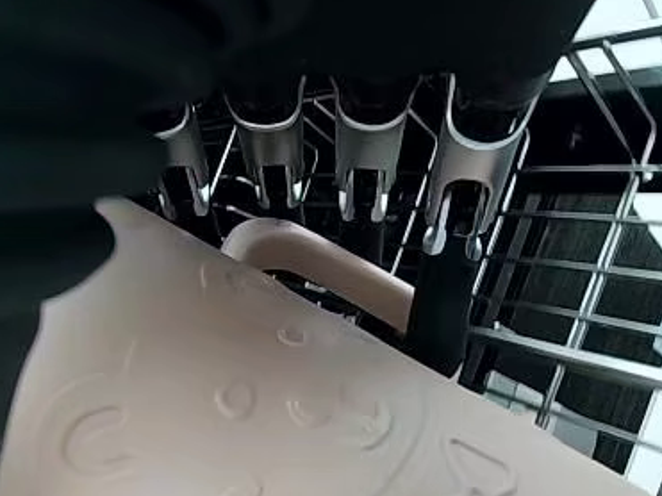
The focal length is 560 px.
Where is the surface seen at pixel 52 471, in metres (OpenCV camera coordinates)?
(-0.045, 0.036, 0.085)

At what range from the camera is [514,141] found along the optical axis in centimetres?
11.3

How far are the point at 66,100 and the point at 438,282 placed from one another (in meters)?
0.10

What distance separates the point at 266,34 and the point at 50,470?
73mm

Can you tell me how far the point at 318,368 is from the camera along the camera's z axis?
10.8 centimetres

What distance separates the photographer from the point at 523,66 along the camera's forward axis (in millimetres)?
88

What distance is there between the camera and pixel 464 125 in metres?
0.11

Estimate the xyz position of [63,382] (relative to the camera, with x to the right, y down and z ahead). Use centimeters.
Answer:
(-4.6, 2.3, 9.3)

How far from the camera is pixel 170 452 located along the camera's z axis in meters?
0.09

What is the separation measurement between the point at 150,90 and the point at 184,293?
57mm

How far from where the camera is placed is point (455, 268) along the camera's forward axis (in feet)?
0.45

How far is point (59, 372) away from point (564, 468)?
0.10m

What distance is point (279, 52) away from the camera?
0.254 ft

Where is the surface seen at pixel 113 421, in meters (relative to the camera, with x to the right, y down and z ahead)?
(-0.037, 0.030, 0.091)

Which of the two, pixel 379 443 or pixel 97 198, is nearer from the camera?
pixel 97 198

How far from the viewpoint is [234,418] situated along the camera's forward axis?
0.10 metres

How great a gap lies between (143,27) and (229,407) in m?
0.07

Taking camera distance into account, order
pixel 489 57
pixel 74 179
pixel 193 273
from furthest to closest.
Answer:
pixel 193 273 → pixel 489 57 → pixel 74 179

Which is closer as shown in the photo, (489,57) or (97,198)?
(97,198)

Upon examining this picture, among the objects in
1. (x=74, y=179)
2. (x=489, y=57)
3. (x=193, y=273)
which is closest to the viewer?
(x=74, y=179)

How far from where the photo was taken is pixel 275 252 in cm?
15.2

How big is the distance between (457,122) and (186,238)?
0.06 meters

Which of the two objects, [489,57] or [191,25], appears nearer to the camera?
[191,25]
